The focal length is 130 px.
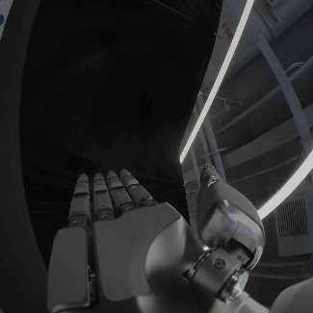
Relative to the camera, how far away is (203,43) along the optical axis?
2.696 feet

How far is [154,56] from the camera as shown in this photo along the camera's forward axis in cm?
66.1

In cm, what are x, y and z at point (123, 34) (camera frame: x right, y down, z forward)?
(-17.3, -49.4, 52.2)

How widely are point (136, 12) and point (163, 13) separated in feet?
0.613

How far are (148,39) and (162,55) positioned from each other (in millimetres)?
126

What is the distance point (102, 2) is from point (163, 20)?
1.232ft

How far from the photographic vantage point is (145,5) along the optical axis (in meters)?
0.509

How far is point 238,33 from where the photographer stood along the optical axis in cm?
97.9

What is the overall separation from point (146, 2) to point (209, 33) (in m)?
0.619

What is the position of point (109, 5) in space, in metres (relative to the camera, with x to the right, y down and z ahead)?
(-0.239, -0.577, 0.421)

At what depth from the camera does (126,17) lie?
1.614 ft

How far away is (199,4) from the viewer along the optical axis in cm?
65.5

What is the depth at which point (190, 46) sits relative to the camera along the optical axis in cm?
76.5

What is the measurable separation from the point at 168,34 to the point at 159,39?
0.085m

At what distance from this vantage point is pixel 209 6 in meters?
0.698

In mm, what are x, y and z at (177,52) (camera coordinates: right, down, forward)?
(143, -549, 732)

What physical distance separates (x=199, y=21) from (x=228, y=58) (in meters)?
0.690

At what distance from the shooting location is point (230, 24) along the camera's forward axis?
1.516 metres
